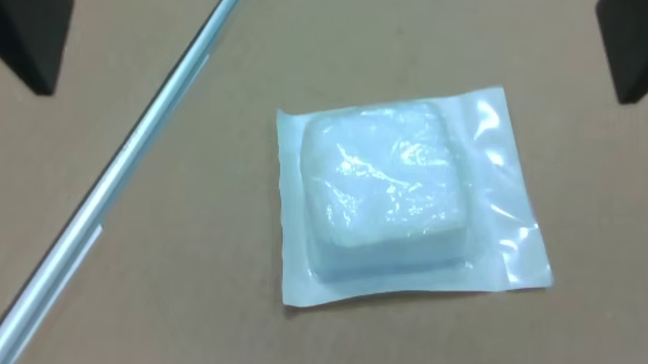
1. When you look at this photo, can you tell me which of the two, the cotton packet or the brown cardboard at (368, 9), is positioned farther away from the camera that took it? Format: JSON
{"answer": "brown cardboard"}
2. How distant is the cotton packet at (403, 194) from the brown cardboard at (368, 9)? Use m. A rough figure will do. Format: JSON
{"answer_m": 0.10}
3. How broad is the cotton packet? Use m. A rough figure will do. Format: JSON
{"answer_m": 0.08}
